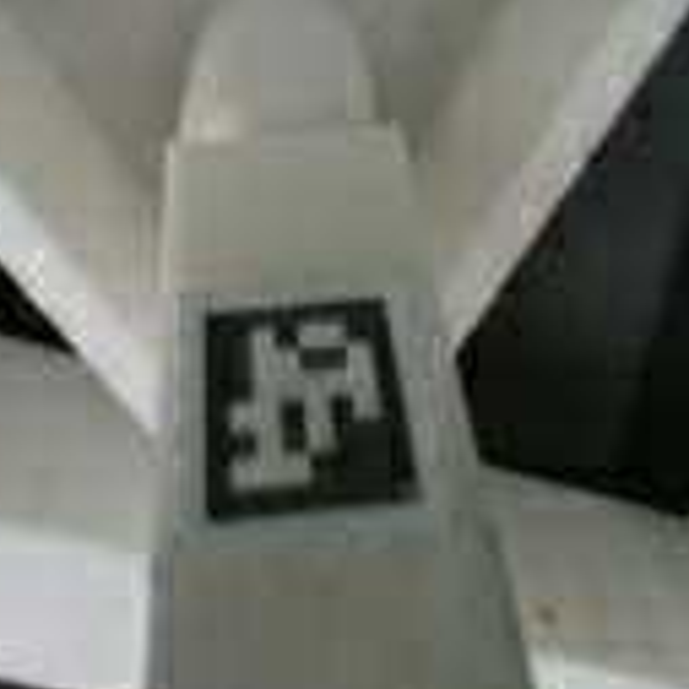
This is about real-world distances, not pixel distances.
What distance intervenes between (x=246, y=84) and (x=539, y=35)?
45 millimetres

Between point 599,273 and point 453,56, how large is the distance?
42 millimetres

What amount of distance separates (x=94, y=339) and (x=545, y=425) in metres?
0.093

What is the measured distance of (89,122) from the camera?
14.1 cm

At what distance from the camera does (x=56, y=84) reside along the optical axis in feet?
0.451

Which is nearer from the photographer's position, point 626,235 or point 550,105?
point 550,105

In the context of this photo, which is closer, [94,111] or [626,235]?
[94,111]

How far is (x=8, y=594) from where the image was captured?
139 mm

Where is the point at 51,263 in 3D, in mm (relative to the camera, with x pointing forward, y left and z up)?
(123, 43, 7)

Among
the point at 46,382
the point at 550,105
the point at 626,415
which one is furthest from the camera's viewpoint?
the point at 626,415

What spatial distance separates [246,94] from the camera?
0.130 meters

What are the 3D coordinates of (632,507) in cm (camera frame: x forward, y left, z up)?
(18.4, -6.0, -1.9)

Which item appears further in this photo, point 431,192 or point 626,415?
point 626,415

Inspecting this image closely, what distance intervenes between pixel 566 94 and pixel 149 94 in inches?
2.58

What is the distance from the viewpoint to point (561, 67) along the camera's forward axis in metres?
0.131

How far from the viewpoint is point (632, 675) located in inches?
6.32

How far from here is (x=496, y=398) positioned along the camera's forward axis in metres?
0.174

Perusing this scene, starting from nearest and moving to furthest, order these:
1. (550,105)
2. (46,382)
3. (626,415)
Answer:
(550,105) < (46,382) < (626,415)

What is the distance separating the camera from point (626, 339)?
0.172m

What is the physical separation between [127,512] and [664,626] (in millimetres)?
102

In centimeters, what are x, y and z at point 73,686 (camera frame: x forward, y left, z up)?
(14.6, 4.8, -3.4)

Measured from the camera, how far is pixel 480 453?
0.179 m

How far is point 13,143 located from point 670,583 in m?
0.131
